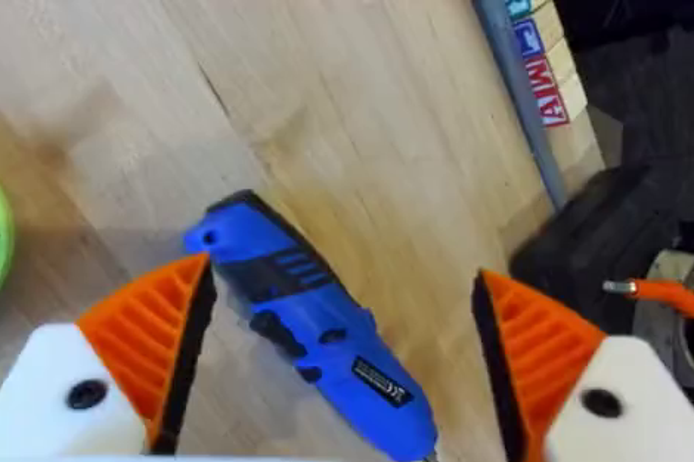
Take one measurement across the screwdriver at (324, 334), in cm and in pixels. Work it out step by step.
True size ≈ 4.8 cm
Edge pixels: (291, 364), (359, 305)
Size in the image = √((359 - 291)² + (364 - 305)²) = 90 px
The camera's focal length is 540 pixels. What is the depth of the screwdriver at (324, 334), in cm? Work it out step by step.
Distance from the camera = focal length × true size / size in the image = 540 × 4.8 / 90 = 28.8 cm
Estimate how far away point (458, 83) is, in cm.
39.0
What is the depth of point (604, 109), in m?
2.198
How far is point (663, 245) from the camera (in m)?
0.456
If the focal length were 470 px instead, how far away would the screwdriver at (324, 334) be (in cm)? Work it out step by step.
Distance from the camera = focal length × true size / size in the image = 470 × 4.8 / 90 = 25.1 cm
